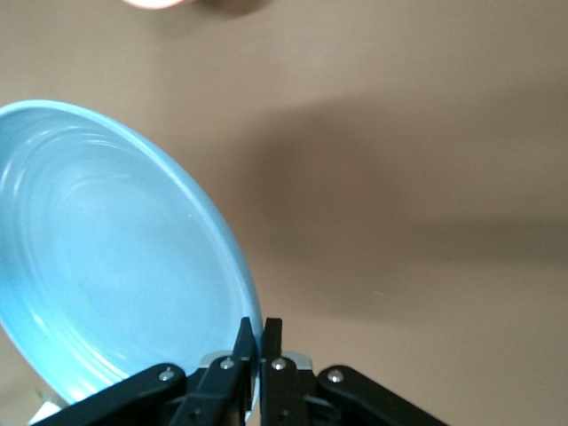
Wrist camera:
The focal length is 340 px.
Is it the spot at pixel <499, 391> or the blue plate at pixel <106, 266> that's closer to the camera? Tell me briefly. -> The blue plate at pixel <106, 266>, by the look of it.
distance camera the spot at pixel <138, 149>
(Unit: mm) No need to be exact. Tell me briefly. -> Somewhere near 158 mm.
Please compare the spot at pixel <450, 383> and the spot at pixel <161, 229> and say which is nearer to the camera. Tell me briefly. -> The spot at pixel <161, 229> is closest.
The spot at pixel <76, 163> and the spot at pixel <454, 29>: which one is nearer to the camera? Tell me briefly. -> The spot at pixel <76, 163>.
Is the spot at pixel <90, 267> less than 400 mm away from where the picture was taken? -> yes
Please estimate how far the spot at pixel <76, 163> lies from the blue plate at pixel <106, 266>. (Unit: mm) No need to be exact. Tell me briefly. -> Roughly 64 mm.
